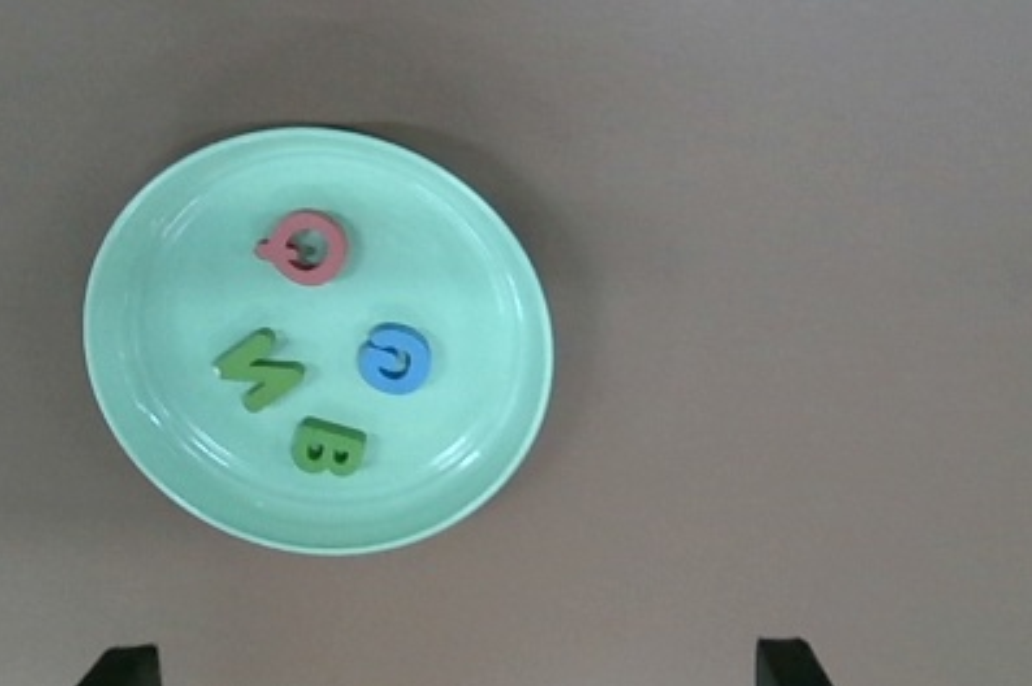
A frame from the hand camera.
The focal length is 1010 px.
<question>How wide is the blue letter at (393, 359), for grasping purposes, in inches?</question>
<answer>Approx. 1.3 inches.</answer>
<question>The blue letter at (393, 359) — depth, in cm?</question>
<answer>Approx. 44.5 centimeters.</answer>
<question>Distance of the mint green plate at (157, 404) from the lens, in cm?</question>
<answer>Approx. 44.9 centimeters.</answer>
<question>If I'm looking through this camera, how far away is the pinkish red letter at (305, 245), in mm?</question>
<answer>Approx. 432 millimeters.</answer>
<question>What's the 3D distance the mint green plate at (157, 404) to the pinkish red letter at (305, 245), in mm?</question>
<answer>Approx. 101 millimeters.</answer>
